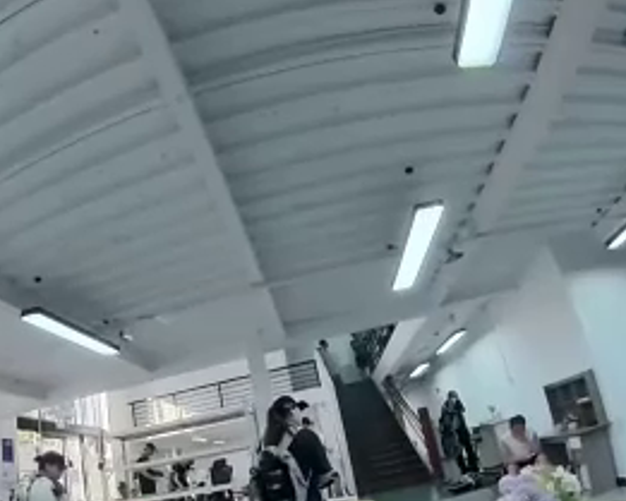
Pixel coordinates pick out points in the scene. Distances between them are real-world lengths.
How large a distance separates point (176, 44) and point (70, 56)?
45.9cm

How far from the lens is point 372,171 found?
264.3 cm

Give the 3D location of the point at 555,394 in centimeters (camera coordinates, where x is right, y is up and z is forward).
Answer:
(300.4, -153.1, 379.7)

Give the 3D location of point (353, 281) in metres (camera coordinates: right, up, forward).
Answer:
(0.453, -0.332, 4.053)

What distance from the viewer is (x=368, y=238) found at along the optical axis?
339.5cm

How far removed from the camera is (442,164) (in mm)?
2733

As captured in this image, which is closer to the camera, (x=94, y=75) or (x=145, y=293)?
(x=94, y=75)

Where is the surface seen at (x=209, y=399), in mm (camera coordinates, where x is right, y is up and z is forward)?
(-1458, -2050, 4650)

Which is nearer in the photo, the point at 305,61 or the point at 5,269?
the point at 305,61

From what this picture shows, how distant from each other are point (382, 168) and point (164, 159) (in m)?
1.448

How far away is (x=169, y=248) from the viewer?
2743mm

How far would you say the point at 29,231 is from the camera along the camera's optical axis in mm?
2087

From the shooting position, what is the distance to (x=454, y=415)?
16.125ft

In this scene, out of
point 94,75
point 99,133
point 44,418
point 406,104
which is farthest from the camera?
point 44,418

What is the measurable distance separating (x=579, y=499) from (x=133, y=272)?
122.23 inches

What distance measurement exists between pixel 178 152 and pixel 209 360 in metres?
2.999

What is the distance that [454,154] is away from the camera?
8.767ft

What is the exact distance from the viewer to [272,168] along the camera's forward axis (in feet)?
7.836

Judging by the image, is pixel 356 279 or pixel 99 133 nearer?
pixel 99 133

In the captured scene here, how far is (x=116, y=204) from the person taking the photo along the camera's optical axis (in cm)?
220.7

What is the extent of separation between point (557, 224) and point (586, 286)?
2.625ft

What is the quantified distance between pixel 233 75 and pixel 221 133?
357mm

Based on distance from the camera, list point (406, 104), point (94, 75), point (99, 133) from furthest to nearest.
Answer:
point (406, 104), point (99, 133), point (94, 75)
